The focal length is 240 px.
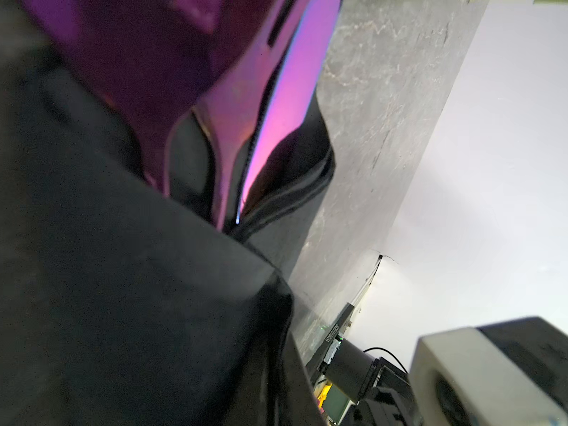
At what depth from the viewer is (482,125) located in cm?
47.3

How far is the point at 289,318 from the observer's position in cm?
9.4

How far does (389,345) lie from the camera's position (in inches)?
26.59

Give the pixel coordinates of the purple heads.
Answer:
(292, 92)

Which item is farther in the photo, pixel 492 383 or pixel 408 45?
pixel 408 45

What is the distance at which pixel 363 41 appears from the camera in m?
0.100

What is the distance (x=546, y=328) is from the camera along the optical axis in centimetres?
8.3

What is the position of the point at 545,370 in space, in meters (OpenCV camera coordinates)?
(0.073, 0.041, 0.072)

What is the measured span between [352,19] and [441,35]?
184 millimetres

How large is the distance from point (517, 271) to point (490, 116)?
0.282 m

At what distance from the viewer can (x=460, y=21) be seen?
10.33 inches

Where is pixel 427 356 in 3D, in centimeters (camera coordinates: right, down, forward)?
(5.1, 4.8, 8.9)

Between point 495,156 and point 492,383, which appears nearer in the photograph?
point 492,383

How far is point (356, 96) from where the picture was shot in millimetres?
116

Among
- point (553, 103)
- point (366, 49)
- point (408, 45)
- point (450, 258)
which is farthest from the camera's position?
point (450, 258)

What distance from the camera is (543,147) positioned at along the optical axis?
44.2cm

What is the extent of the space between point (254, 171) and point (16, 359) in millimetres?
59

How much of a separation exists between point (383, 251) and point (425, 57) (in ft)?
1.594
